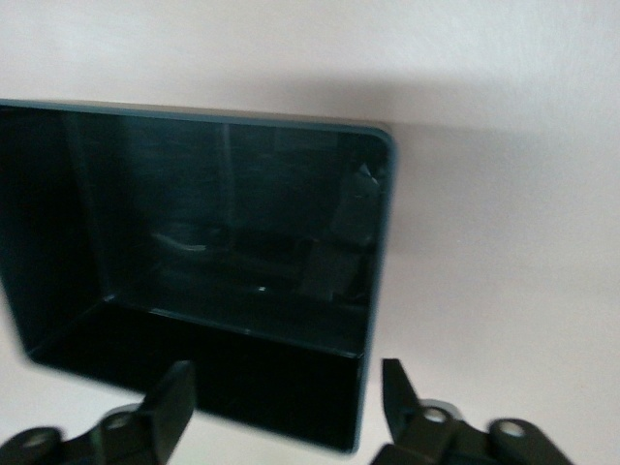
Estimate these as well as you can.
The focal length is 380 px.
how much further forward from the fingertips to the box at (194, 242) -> 214 millimetres
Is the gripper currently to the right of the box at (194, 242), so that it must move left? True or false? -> true
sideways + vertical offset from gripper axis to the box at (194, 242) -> left by 105 millimetres / up by 27 millimetres
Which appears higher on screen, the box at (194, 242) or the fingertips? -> the box at (194, 242)
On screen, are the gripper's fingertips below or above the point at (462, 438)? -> above
